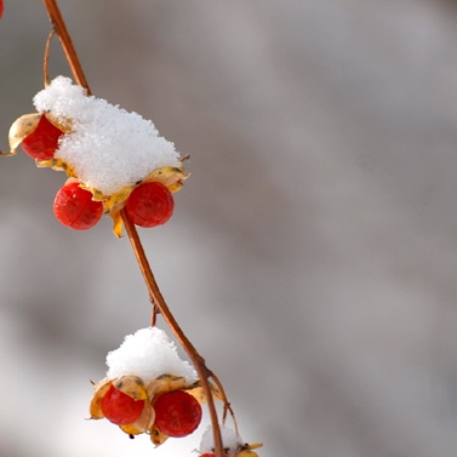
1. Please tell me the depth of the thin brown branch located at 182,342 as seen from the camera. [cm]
17.4
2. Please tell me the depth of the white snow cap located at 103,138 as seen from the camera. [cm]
18.5
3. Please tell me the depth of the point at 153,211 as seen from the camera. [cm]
18.8
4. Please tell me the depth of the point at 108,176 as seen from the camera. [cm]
18.4
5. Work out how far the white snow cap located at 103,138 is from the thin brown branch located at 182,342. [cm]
3.6
